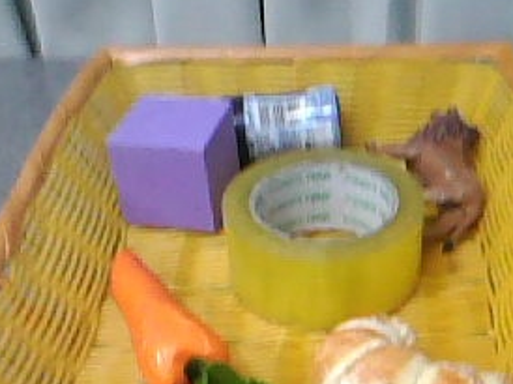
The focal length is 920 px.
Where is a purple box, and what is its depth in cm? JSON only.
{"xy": [171, 150], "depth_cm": 52.1}
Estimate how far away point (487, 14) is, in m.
0.729
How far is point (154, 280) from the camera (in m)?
0.484
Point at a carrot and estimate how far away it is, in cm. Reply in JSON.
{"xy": [188, 371], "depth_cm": 41.8}
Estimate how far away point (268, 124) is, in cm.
58.7
